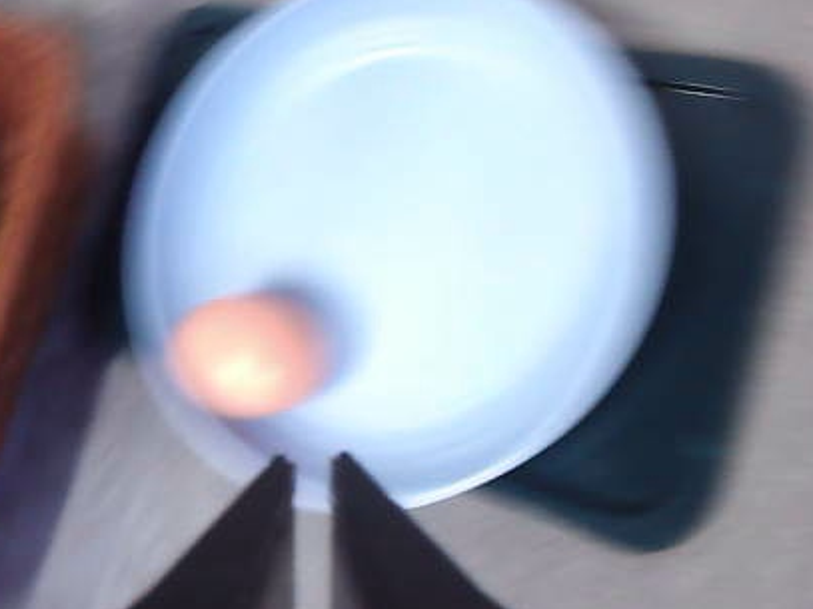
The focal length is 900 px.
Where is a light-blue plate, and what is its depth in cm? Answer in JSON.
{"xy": [418, 148], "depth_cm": 34.2}
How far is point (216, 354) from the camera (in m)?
0.318
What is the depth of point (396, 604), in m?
0.083
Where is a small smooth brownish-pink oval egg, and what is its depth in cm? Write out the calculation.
Location: (244, 356)
Edges: (171, 367), (325, 345)
Size in pixels = sqrt((325 - 171)^2 + (367 - 345)^2) = 156 px
Physical size: about 5.9 cm
Depth = focal length * physical size / size in pixels = 900 * 5.9 / 156 = 34.0 cm
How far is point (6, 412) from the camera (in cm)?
39.9
